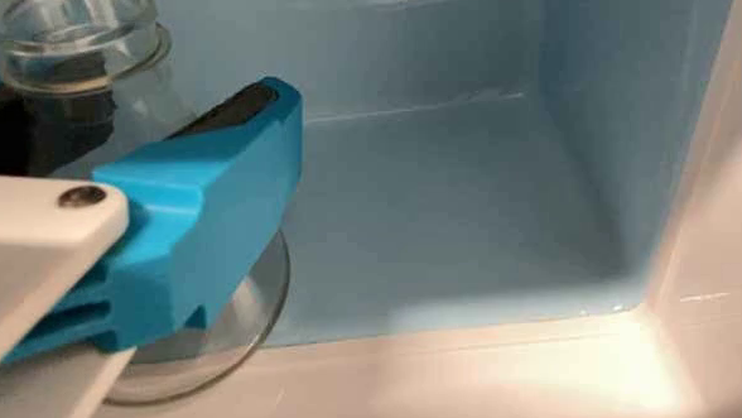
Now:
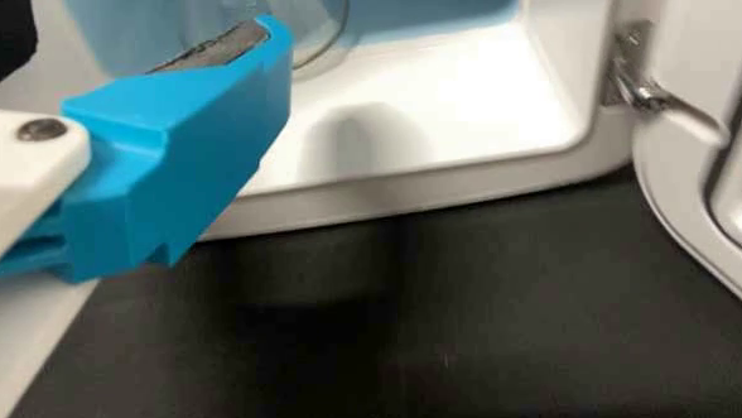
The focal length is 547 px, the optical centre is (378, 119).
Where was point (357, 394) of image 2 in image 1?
out of view
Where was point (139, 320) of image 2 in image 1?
out of view
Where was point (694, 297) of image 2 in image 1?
out of view
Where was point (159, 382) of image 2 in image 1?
out of view
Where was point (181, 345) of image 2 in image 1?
out of view
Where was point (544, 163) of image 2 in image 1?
out of view
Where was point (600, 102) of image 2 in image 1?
out of view
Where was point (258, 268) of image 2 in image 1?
out of view
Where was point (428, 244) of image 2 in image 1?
out of view
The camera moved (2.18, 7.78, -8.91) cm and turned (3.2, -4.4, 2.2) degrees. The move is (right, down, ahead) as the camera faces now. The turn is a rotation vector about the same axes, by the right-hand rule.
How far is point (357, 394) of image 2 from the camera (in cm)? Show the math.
Same point in image 1: out of view, so can't triangulate
Estimated depth: about 16.2 cm
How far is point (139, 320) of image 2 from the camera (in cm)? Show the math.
Same point in image 1: out of view, so can't triangulate
Estimated depth: about 19.4 cm
